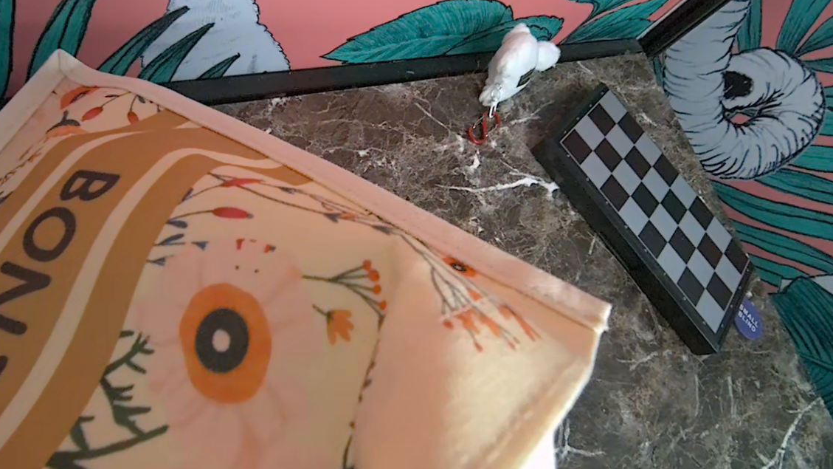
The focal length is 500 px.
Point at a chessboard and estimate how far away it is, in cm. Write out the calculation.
Pixel: (625, 186)
Edges: (569, 120), (733, 318)
Size in the image = √((733 − 569)² + (318 − 120)²) = 257 px
Physical size ≈ 28.0 cm
Depth = focal length × physical size ÷ size in the image = 500 × 28.0 ÷ 257 = 54.5 cm
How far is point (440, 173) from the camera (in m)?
0.510
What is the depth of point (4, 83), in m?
0.391
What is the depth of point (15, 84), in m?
0.397
